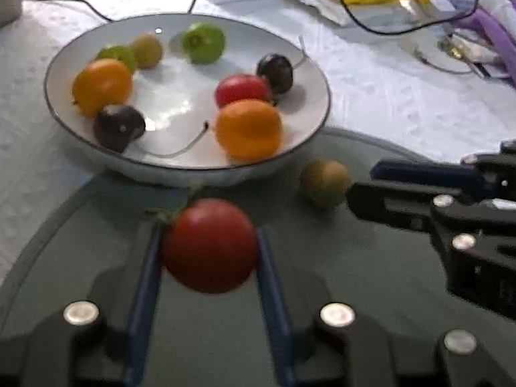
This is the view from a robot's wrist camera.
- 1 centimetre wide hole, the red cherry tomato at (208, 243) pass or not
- no
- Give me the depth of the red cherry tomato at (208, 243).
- around 10.6 centimetres
